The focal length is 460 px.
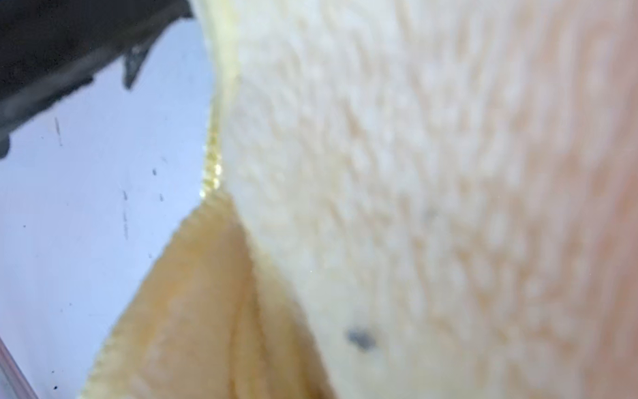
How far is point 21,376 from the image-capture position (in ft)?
1.31

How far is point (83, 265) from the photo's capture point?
0.20m

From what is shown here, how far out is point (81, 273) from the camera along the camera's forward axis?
207 millimetres

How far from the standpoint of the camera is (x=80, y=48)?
0.07 meters

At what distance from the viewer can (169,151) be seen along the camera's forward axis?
12.3 centimetres

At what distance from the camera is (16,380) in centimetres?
41.8

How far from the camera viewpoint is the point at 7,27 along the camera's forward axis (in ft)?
0.22

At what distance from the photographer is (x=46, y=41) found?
6.8 cm
